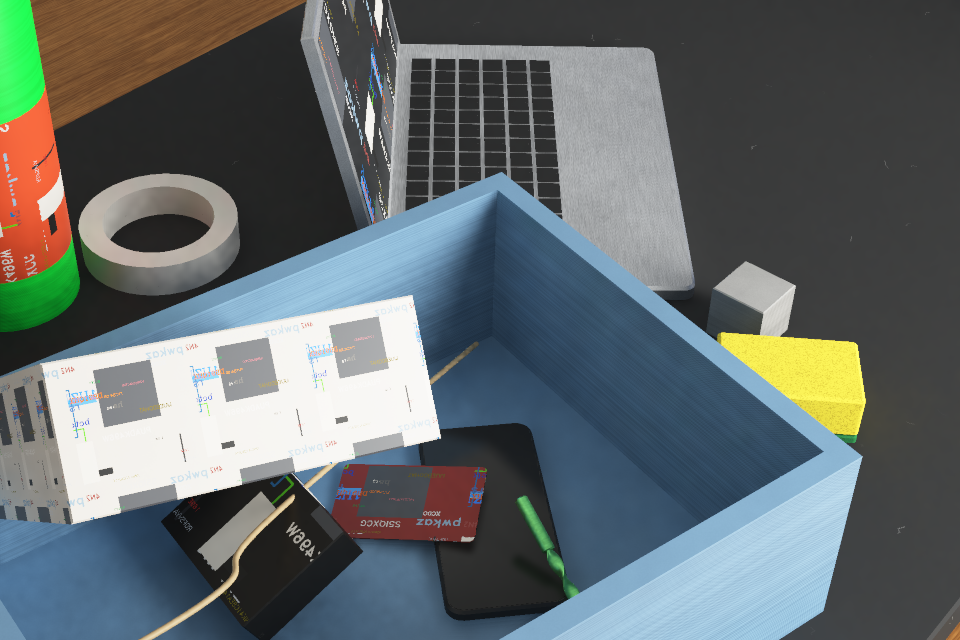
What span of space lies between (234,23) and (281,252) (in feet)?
5.726

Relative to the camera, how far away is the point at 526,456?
0.943 m

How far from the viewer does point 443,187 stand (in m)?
1.147

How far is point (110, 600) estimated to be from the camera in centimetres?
86.3

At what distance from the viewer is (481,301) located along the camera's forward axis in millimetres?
1012

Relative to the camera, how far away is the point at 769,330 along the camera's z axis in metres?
1.028

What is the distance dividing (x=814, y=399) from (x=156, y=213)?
1.588ft

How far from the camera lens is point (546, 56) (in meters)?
1.291

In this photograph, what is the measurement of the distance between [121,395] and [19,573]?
10.81 inches

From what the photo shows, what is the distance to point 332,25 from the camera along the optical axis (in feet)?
3.300

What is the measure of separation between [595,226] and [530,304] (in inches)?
6.08

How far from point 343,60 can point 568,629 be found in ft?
1.506

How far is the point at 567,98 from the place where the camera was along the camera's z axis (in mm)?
1244

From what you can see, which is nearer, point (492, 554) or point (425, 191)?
point (492, 554)

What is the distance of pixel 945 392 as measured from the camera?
101.1cm

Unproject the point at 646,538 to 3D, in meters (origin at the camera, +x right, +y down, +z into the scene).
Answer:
(0.095, 0.125, 0.907)

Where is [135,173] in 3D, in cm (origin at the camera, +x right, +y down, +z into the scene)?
(-25.4, -10.8, 117.3)

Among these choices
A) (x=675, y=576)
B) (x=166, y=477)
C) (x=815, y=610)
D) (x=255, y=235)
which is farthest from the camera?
(x=255, y=235)

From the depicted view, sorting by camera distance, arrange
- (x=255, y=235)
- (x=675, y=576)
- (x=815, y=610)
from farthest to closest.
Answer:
(x=255, y=235) > (x=815, y=610) > (x=675, y=576)

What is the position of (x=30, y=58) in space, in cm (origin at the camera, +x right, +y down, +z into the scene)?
(-26.6, -15.5, 94.2)

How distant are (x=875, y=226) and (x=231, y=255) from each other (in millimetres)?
459

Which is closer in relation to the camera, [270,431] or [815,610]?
[270,431]
